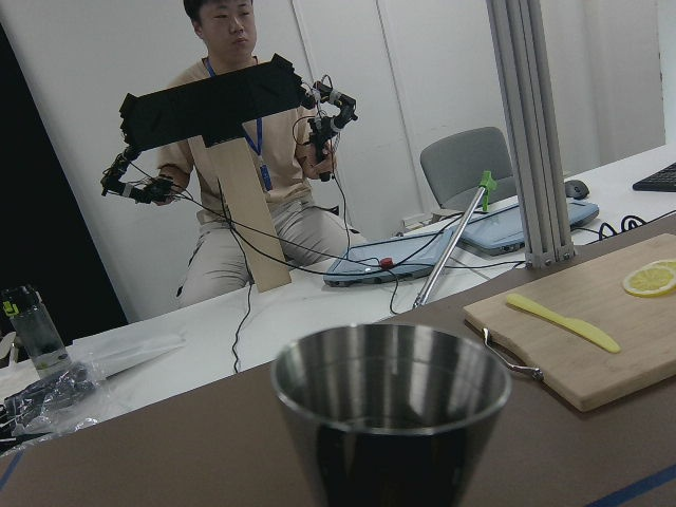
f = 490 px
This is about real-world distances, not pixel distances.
Say how far the spot at x=134, y=479 is from the spot at x=64, y=185.

Approximately 2.0 m

So is the spot at x=120, y=265 further from the camera than 1.8 m, would you say? Answer yes or no.

Yes

The spot at x=634, y=358 vs the spot at x=110, y=18, which is nearer the lens?

The spot at x=634, y=358

